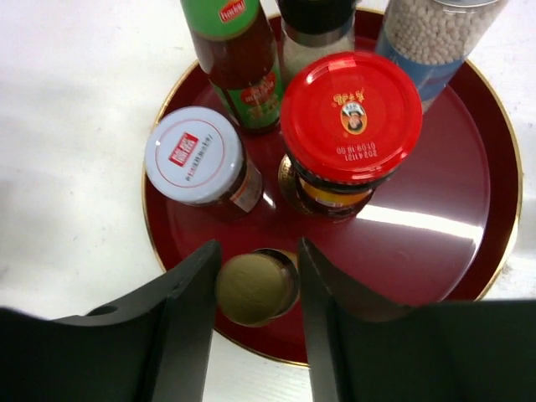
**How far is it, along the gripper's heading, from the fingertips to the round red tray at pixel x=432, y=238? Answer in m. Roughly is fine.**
0.07

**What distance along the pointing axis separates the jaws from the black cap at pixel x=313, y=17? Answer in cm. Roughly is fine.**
13

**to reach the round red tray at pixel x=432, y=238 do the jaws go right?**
Yes

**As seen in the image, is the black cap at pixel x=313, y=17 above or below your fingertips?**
Above

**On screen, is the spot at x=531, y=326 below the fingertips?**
Yes

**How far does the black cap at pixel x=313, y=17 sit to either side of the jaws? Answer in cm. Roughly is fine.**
right 3

